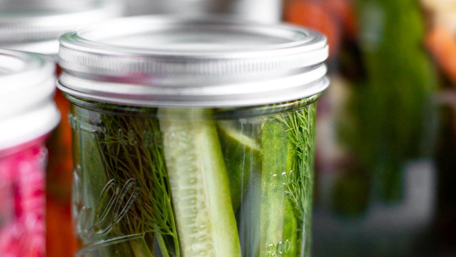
What's the physical length of the silver metal lid at pixel [193, 62]?

~8.9 centimeters.

